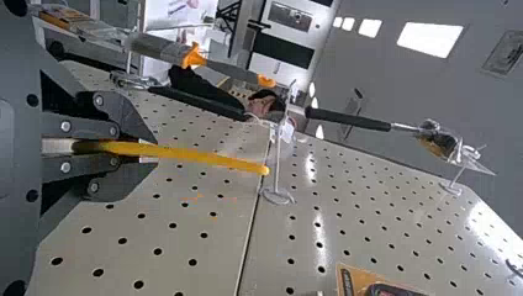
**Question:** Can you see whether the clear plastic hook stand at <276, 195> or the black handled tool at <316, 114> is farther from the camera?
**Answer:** the black handled tool

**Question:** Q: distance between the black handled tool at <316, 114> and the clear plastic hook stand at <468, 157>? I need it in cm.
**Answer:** roughly 25.7 centimeters

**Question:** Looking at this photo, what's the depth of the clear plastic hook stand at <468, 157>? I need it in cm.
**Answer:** roughly 42.2 centimeters

